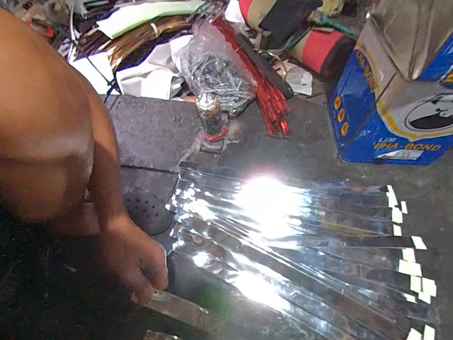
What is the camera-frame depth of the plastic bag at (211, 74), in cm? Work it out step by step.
Opposite edges: (190, 39), (243, 110)
Real size across the view ≈ 28.1 cm
Size in pixels = √((243 - 190)² + (110 - 39)²) = 89 px
Focal length ≈ 240 px
Distance from the camera = focal length × real size / size in pixels = 240 × 28.1 / 89 = 75.8 cm
